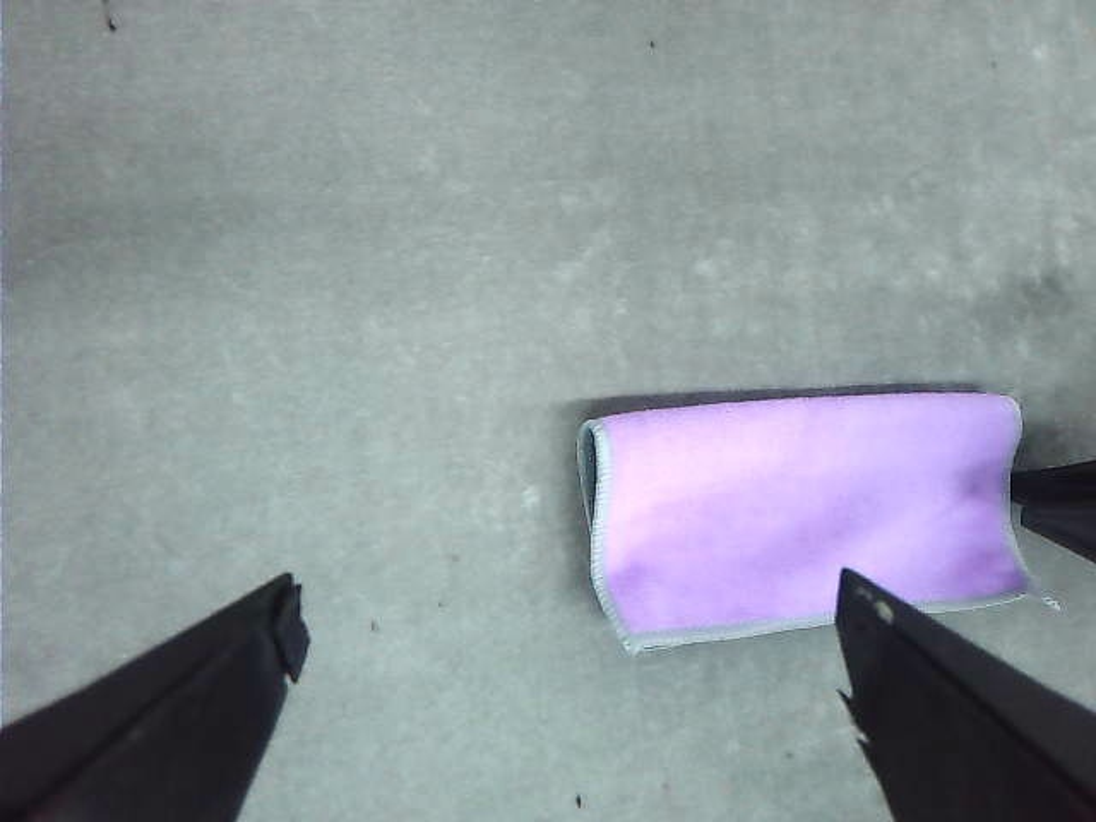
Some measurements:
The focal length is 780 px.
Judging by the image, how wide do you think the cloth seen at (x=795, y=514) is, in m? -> It's about 0.116 metres across.
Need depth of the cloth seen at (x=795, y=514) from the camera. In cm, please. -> About 38.9 centimetres.
